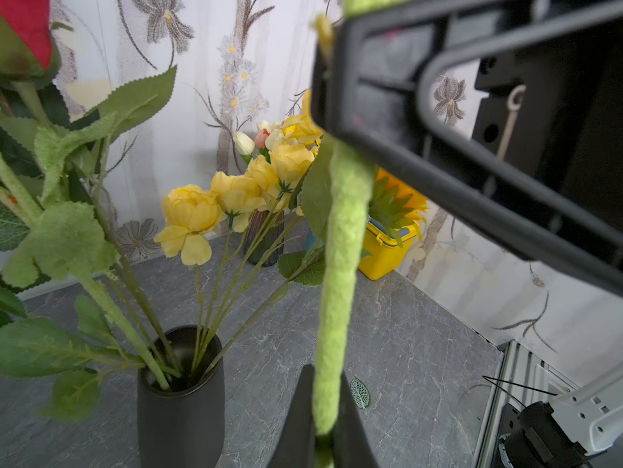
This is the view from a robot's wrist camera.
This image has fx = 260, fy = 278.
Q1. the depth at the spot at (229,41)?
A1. approx. 53.7 cm

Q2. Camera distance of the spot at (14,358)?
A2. approx. 16.0 cm

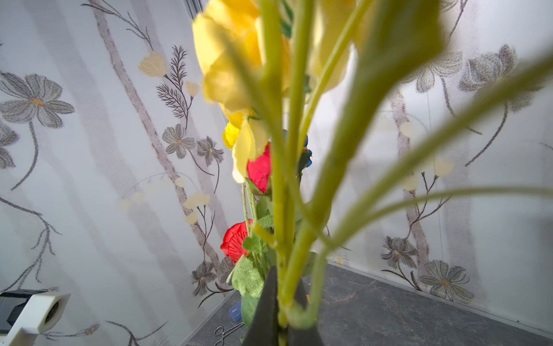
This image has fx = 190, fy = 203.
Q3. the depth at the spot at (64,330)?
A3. approx. 45.0 cm

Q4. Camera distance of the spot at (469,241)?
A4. approx. 41.6 cm

